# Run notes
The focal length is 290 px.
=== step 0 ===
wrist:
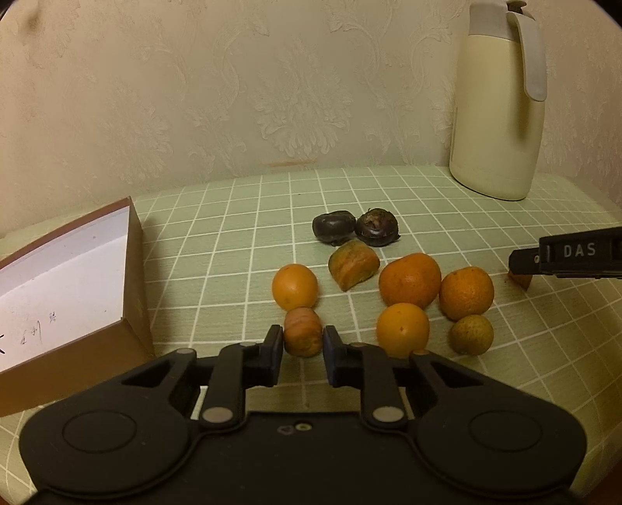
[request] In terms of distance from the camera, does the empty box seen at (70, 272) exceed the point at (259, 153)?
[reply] No
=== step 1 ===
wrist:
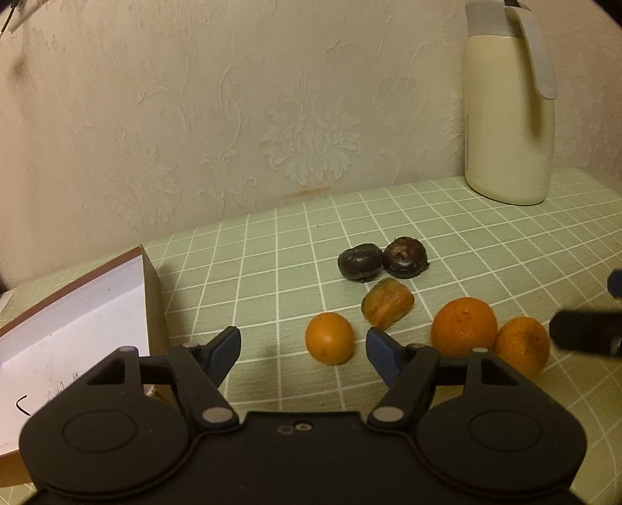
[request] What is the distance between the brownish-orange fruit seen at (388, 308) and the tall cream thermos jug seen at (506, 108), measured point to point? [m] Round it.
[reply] 0.27
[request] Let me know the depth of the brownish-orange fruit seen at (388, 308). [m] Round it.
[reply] 0.18
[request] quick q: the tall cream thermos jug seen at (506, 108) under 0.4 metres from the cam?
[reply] Yes
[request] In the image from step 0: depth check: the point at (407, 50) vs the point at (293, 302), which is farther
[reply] point at (407, 50)
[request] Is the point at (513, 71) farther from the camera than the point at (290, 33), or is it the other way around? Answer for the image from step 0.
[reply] point at (290, 33)
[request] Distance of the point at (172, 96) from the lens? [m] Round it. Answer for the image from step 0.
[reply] 0.33
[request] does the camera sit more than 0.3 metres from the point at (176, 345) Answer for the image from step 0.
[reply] No
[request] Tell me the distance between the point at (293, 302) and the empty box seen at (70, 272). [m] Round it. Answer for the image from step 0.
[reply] 0.27
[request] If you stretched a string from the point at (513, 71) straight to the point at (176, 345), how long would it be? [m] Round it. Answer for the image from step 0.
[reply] 0.43
